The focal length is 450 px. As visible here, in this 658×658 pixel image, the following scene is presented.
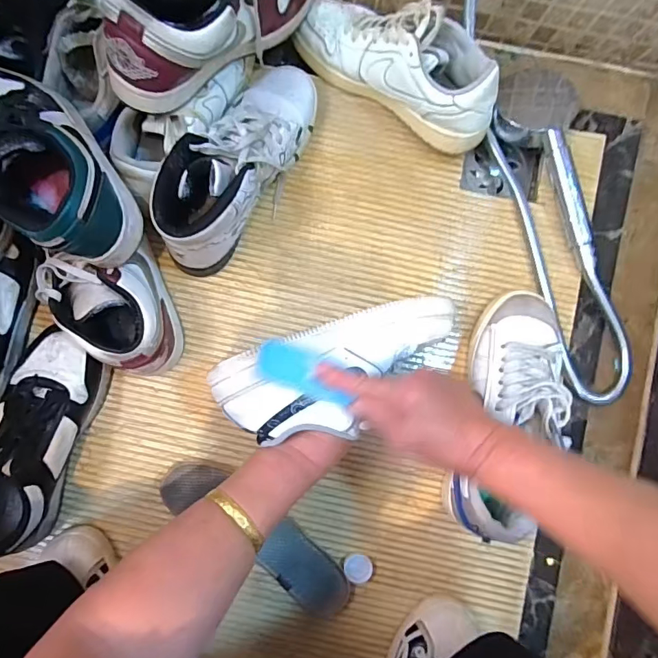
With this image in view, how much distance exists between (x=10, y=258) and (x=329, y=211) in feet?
1.251

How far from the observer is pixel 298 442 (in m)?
0.419

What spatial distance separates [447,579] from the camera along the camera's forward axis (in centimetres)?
54.2

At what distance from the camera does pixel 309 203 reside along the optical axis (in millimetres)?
582

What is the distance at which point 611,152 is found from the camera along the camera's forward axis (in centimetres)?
65.2

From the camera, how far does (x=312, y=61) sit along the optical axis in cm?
59.9

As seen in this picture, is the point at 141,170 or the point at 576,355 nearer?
the point at 141,170

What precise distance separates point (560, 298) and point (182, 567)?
1.737 feet

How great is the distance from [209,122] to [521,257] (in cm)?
40.9

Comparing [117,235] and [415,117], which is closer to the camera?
[117,235]

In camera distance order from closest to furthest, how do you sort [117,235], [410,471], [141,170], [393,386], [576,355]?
[393,386] < [117,235] < [141,170] < [410,471] < [576,355]

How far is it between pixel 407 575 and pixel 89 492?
398 mm

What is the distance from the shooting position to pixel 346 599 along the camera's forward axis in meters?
0.512

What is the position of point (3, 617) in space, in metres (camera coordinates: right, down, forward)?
(-0.282, 0.249, 0.344)

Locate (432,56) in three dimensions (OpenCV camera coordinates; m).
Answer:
(0.111, -0.303, 0.548)

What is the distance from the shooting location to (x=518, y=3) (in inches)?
23.68

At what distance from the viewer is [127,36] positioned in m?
0.425

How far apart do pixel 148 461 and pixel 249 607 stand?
0.710 feet

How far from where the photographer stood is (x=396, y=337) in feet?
1.546

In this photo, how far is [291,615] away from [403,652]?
0.436 feet

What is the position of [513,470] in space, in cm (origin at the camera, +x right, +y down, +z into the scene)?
(13.0, 10.3, 33.2)

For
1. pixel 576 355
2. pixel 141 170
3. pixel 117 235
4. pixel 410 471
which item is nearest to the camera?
pixel 117 235
